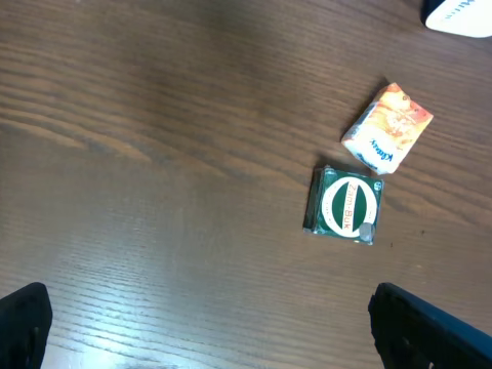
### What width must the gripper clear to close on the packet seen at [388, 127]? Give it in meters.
0.076 m

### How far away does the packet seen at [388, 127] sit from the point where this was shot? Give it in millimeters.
316 mm

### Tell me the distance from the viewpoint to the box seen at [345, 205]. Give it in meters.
0.310 m

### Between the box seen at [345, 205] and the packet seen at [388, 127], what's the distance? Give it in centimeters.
8.6 cm

